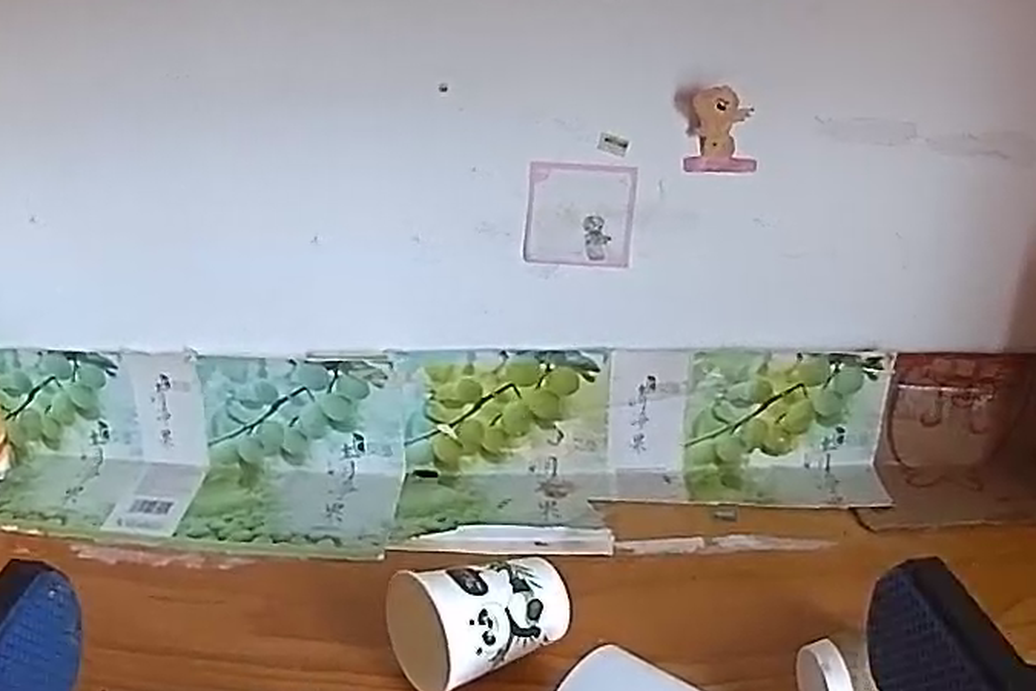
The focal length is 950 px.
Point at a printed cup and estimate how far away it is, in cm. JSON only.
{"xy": [458, 624], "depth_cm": 46.6}
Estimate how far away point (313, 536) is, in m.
0.636
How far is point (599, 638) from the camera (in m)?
0.533
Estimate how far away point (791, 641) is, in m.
0.517
